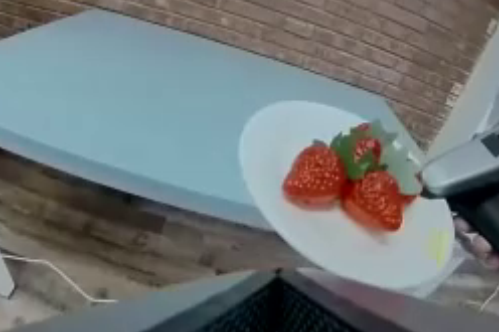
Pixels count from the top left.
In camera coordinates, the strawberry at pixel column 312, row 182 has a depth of 159mm.
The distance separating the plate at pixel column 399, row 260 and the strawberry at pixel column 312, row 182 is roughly 65mm.
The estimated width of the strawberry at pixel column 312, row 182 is 30mm.
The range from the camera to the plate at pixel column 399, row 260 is 151mm.
